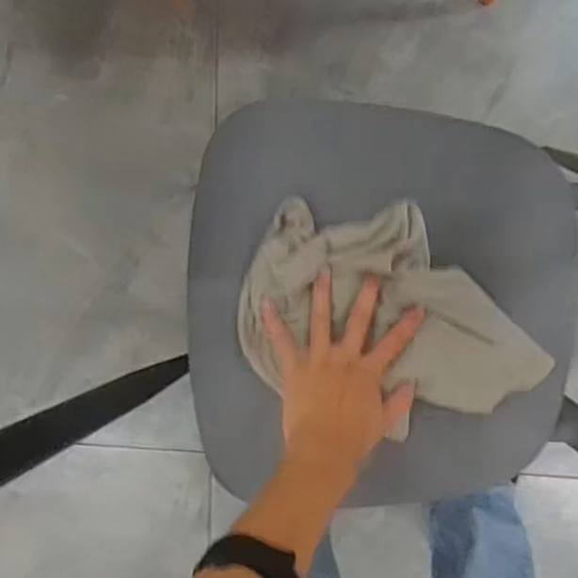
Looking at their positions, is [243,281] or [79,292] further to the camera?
[79,292]

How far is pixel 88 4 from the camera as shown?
1.035m

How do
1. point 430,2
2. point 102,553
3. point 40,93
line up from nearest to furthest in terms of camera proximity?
point 430,2 < point 40,93 < point 102,553

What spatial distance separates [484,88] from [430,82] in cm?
8.1

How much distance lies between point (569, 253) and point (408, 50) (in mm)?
490

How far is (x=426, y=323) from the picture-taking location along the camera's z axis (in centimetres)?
59.0

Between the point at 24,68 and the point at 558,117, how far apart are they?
0.875 m

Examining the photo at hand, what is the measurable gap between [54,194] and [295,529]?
0.788m

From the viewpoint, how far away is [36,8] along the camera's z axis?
1.017 metres

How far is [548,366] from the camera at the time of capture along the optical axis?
600 mm

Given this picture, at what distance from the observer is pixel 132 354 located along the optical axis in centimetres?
110.6

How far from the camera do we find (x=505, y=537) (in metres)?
0.872

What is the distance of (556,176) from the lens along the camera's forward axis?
56.6 centimetres

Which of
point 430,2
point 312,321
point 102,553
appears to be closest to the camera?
point 312,321

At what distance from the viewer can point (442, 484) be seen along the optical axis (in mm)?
660

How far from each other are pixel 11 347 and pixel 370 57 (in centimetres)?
77.3

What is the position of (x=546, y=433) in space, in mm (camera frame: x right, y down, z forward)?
(266, 149, 631)

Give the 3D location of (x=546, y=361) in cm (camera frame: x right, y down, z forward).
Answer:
(25.1, 7.0, 59.4)

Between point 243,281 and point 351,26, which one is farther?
point 351,26

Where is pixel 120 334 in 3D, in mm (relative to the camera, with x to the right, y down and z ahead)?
(-299, 81, 1081)

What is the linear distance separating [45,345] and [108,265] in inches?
7.10

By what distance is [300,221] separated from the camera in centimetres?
57.6

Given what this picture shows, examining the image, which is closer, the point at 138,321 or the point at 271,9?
the point at 271,9
